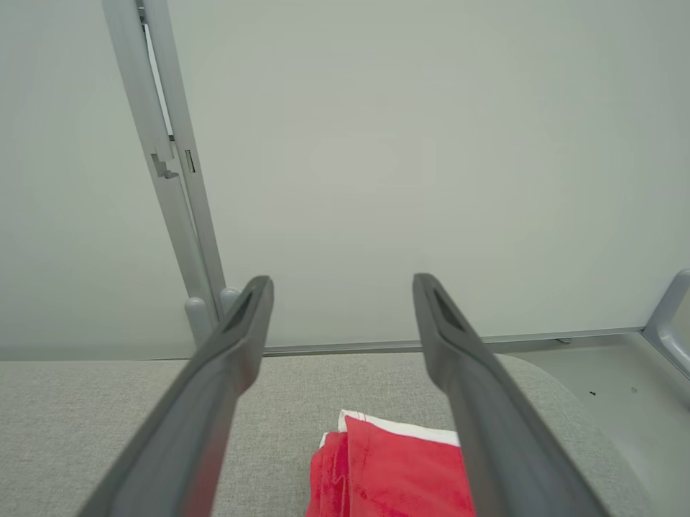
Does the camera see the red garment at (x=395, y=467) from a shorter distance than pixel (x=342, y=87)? yes
